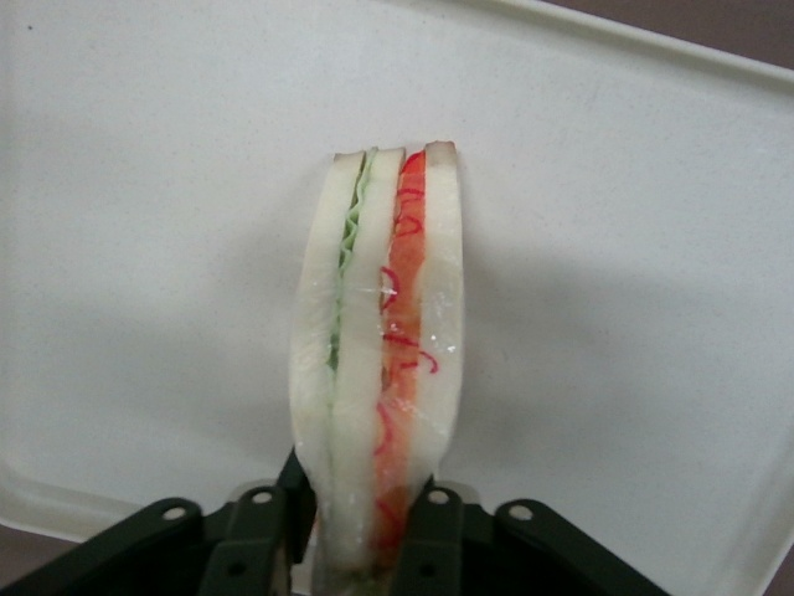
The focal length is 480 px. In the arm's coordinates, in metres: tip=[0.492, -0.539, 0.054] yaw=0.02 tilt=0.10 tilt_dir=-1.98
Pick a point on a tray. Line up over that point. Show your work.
Tray: at (171, 130)
Spot straight below the gripper: (364, 458)
Error right in the image ≈ -0.077 m
Error up in the image ≈ 0.111 m
Image right, in the arm's axes = (cos(yaw), sin(yaw)) = (cos(0.02), sin(0.02)) = (1.000, 0.020)
Image up, in the arm's axes = (-sin(yaw), cos(yaw)) = (-0.020, 1.000)
Move = error right × image right + error up × image up = -0.077 × (1.000, 0.020) + 0.111 × (-0.020, 1.000) = (-0.079, 0.109) m
Target = tip + move = (0.492, -0.539) + (-0.079, 0.109) = (0.413, -0.430) m
Distance to move = √((-0.079)² + 0.109²) = 0.135 m
Lined up to begin with (within 0.02 m)? 0.135 ≥ 0.02, so no
